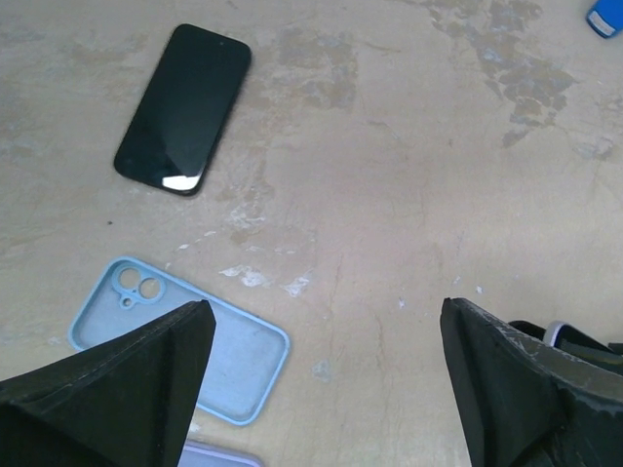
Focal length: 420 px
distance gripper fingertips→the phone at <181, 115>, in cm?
27.0 cm
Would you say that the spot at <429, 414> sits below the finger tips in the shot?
yep
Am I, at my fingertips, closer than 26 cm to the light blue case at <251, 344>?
yep
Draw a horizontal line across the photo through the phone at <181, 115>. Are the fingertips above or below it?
below
